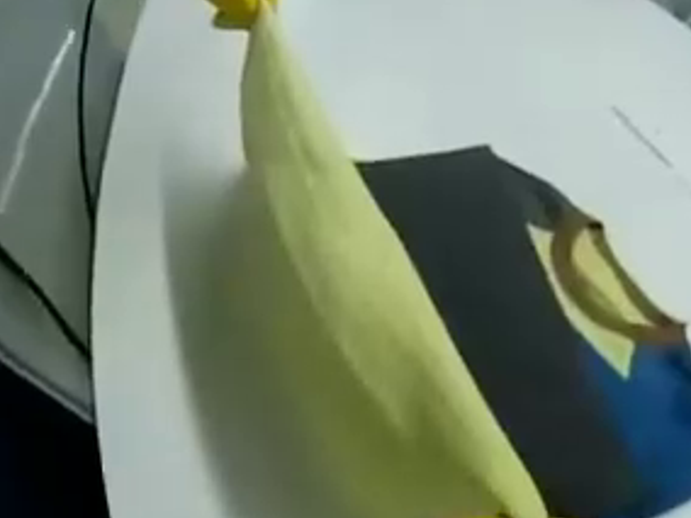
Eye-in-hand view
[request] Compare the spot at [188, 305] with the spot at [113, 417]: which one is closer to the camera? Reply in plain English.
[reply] The spot at [113, 417] is closest.
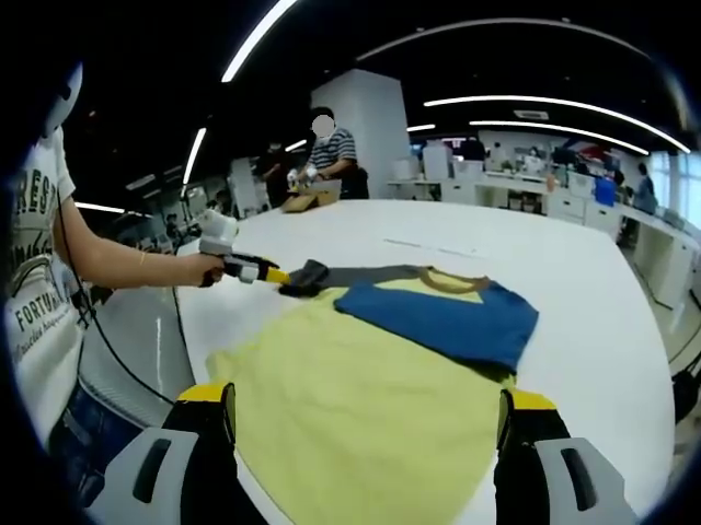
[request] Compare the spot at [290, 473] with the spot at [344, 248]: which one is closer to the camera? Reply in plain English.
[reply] The spot at [290, 473] is closest.
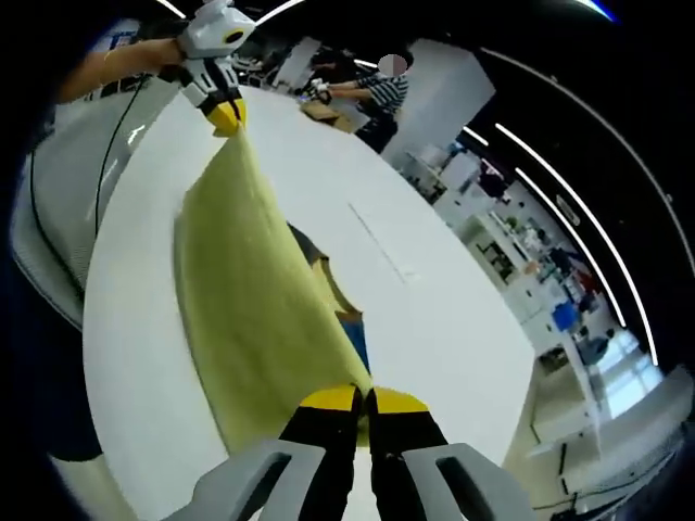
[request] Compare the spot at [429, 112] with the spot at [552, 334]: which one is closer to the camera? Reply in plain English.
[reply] The spot at [552, 334] is closest.
